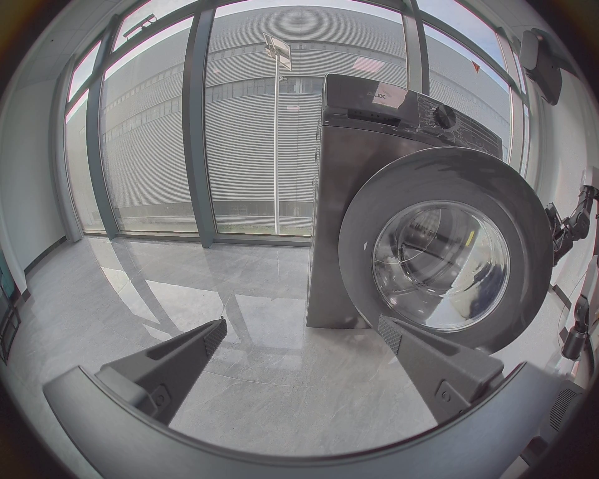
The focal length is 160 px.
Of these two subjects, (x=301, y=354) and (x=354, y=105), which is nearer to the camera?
(x=354, y=105)

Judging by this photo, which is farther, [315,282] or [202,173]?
[202,173]

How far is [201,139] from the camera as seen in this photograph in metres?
0.920

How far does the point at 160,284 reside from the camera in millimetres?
799

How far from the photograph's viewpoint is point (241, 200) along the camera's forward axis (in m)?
1.173

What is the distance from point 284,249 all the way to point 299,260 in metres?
0.172

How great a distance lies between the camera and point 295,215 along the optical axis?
1211 mm

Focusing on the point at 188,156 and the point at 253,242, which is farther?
the point at 253,242

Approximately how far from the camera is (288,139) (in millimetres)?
959

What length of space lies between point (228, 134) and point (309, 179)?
2.148 feet

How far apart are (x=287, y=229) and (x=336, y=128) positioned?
3.280ft

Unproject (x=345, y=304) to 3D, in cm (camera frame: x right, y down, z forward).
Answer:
(16.5, 23.5, 54.9)

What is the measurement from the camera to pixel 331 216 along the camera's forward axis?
1.312 feet

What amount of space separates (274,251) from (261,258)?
12.3 cm

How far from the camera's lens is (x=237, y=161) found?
1033mm

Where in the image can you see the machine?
[375,187]

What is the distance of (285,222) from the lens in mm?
1243

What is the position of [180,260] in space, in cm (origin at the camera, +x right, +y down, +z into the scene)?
(-87.2, 15.9, 102.5)
